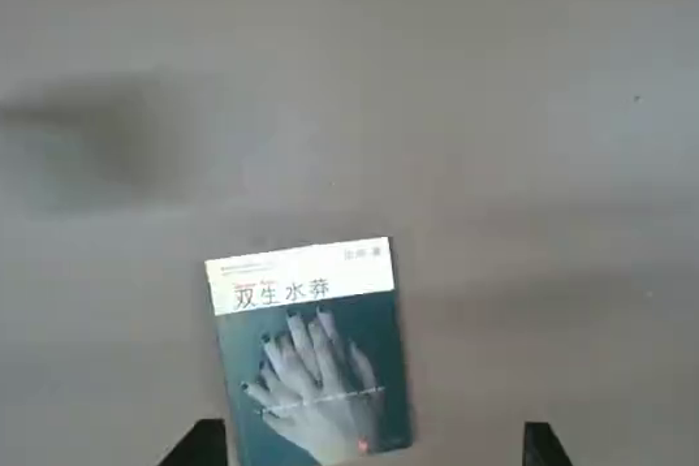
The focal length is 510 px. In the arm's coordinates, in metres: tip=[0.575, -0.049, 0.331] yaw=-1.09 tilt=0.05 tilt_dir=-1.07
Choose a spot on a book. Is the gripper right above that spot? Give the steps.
Book: at (305, 315)
Spot straight below the gripper: (383, 277)
Error right in the picture ~ -0.072 m
Error up in the picture ~ -0.035 m
Picture right, in the arm's axes = (cos(yaw), sin(yaw)) = (cos(-1.09), sin(-1.09)) = (0.462, -0.887)
Picture up, in the arm's axes = (-sin(yaw), cos(yaw)) = (0.887, 0.462)
Move = error right * picture right + error up * picture up = -0.072 * (0.462, -0.887) + (-0.035) * (0.887, 0.462) = (-0.064, 0.048) m
Goal = tip + move = (0.575, -0.049) + (-0.064, 0.048) = (0.511, -0.001) m
Length of the move = sqrt((-0.064)**2 + 0.048**2) = 0.080 m
Lined up (within 0.02 m)? 0.080 >= 0.02, so no
